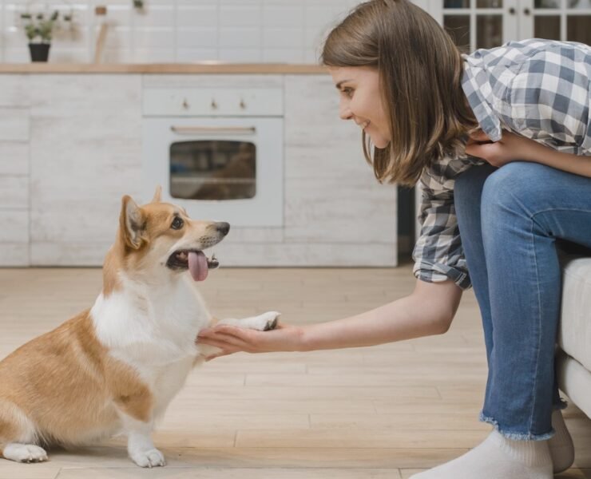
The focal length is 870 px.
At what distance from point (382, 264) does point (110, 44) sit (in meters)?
2.04

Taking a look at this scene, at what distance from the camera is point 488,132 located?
1398 millimetres

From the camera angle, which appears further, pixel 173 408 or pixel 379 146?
pixel 173 408

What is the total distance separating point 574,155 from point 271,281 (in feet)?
9.01

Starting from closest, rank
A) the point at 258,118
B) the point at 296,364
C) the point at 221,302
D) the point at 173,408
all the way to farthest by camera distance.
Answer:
the point at 173,408, the point at 296,364, the point at 221,302, the point at 258,118

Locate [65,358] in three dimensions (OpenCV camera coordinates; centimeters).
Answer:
(-46, 24, 173)

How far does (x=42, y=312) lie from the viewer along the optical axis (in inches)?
127

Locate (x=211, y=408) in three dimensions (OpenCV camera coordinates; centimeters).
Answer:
(-20, 40, 204)

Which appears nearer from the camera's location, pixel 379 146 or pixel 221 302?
pixel 379 146

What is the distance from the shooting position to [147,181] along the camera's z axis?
448cm

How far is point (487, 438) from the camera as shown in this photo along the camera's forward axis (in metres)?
1.47

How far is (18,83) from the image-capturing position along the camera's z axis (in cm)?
443

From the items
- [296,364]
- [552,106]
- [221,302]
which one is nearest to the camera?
[552,106]

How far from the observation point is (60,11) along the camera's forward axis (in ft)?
16.3

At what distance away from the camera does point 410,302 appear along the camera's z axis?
169 centimetres

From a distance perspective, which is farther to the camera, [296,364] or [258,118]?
[258,118]

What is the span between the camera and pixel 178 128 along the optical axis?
4426 millimetres

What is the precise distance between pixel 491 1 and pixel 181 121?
6.17ft

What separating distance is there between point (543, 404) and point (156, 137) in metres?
3.36

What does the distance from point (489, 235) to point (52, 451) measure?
39.3 inches

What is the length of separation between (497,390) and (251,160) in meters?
3.22

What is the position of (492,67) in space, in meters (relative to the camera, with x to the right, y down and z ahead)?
(0.32, -0.28, 1.40)

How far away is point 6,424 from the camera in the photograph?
5.59 ft
